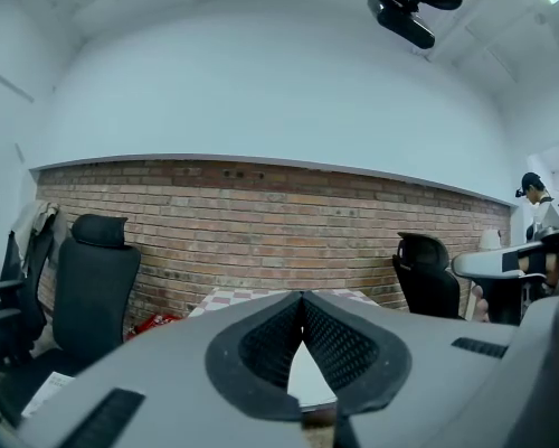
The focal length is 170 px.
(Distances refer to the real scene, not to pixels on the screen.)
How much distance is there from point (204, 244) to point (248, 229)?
256mm

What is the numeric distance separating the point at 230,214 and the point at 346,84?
1.036m

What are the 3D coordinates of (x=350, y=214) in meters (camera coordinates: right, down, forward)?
(0.407, -0.051, 0.918)

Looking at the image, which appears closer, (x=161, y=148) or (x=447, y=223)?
(x=161, y=148)

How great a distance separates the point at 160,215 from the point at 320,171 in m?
0.946

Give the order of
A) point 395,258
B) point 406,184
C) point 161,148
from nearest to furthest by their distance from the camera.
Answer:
point 161,148
point 395,258
point 406,184

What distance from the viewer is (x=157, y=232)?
2.871 ft

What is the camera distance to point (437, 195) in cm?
95.0

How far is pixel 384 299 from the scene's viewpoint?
0.916 m

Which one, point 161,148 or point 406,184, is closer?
point 161,148

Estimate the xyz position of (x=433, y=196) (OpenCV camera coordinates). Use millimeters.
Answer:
(1131, -184, 947)

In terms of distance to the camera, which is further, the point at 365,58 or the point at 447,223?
the point at 447,223

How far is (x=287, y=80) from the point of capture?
779 mm

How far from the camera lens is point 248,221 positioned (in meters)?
0.896

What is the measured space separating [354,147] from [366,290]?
836 millimetres

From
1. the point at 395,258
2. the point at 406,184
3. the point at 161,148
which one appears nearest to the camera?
the point at 161,148

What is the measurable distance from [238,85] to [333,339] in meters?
1.116

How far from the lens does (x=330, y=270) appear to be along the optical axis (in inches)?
35.69

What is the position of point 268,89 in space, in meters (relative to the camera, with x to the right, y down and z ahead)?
(-0.077, -0.742, 0.777)

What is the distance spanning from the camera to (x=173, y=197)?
0.883 metres

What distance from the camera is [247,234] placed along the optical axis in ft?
2.934

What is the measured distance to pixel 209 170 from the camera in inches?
35.18

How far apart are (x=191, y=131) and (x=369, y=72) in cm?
119.3
